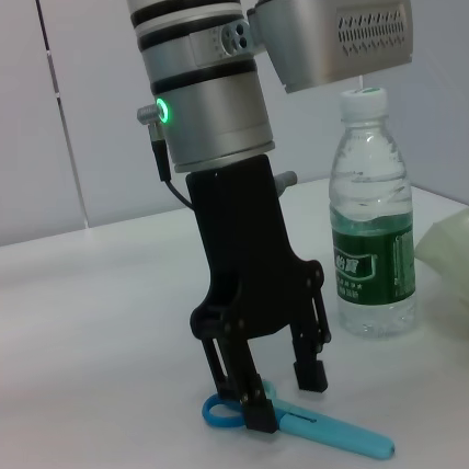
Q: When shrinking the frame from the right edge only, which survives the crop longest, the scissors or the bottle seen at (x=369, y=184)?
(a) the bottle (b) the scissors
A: b
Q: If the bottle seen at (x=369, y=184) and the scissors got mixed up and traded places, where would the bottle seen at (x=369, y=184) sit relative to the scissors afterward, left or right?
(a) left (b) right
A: a
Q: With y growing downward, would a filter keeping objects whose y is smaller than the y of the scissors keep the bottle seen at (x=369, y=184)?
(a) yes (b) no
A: a
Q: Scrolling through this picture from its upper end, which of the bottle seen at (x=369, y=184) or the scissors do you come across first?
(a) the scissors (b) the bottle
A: b
